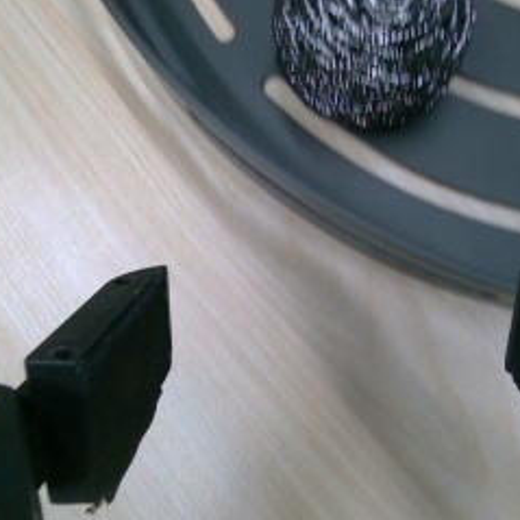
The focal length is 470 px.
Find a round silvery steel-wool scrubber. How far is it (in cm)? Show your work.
Location: (368, 48)
Endpoints: (279, 64), (460, 64)
Span in the image = 460 - 279 = 181 px
Actual span ≈ 5.7 cm
Depth = focal length · actual span / span in the image = 470 · 5.7 / 181 = 14.8 cm
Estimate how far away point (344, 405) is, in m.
0.162
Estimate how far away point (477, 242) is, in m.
0.166
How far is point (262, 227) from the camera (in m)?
0.170
